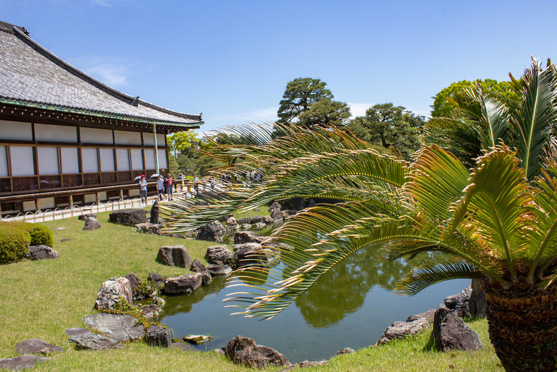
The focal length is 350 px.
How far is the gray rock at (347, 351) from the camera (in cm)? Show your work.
Edges: (336, 352), (355, 350)
Real size ~ 34.9 cm
Apparent size = sqrt((355 - 336)**2 + (352 - 350)**2) = 19 px
Distance = focal length * real size / apparent size = 350 * 34.9 / 19 = 642.9 cm
